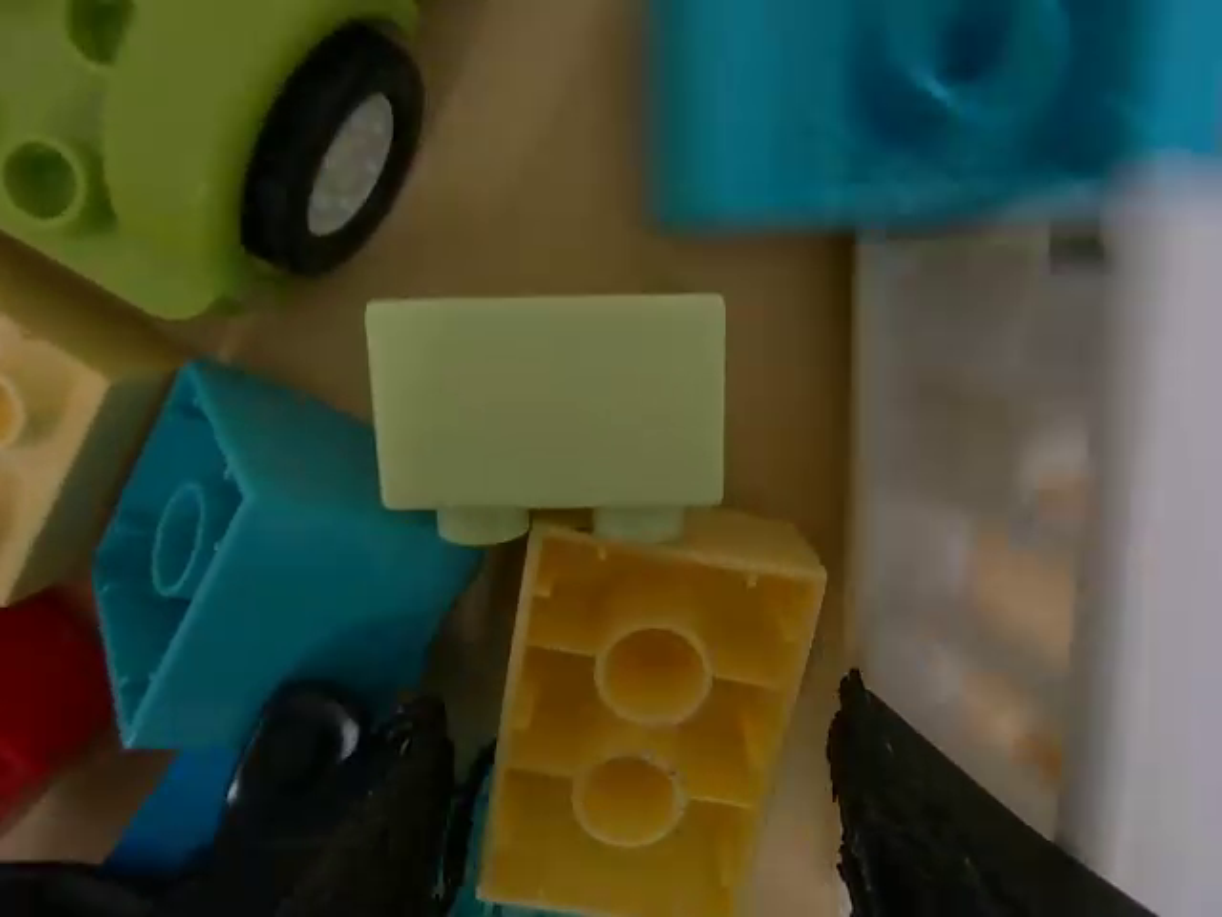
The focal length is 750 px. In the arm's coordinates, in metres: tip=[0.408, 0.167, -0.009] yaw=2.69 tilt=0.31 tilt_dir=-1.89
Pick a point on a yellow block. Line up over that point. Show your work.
Yellow block: pixel (640, 717)
Where the gripper would land: (631, 736)
Offset right in the image ≈ 0.002 m
Offset up in the image ≈ 0.009 m
Image right, in the arm's axes = (cos(yaw), sin(yaw)) = (cos(2.69), sin(2.69)) = (-0.900, 0.436)
Image up, in the arm's axes = (-sin(yaw), cos(yaw)) = (-0.436, -0.900)
Move = offset right × image right + offset up × image up = 0.002 × (-0.900, 0.436) + 0.009 × (-0.436, -0.900) = (-0.006, -0.007) m
New position = tip + move = (0.408, 0.167) + (-0.006, -0.007) = (0.402, 0.160) m
Length of the move = √((-0.006)² + (-0.007)²) = 0.009 m
Already lined up (within 0.02 m)? 0.009 < 0.02, so yes
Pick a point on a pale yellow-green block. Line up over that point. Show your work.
Pale yellow-green block: pixel (547, 404)
Where the gripper would land: (631, 736)
Offset right in the image ≈ -0.006 m
Offset up in the image ≈ 0.044 m
Image right, in the arm's axes = (cos(yaw), sin(yaw)) = (cos(2.69), sin(2.69)) = (-0.900, 0.436)
Image up, in the arm's axes = (-sin(yaw), cos(yaw)) = (-0.436, -0.900)
Move = offset right × image right + offset up × image up = -0.006 × (-0.900, 0.436) + 0.044 × (-0.436, -0.900) = (-0.014, -0.042) m
New position = tip + move = (0.408, 0.167) + (-0.014, -0.042) = (0.394, 0.125) m
Length of the move = √((-0.014)² + (-0.042)²) = 0.044 m
Already lined up (within 0.02 m)? 0.044 ≥ 0.02, so no
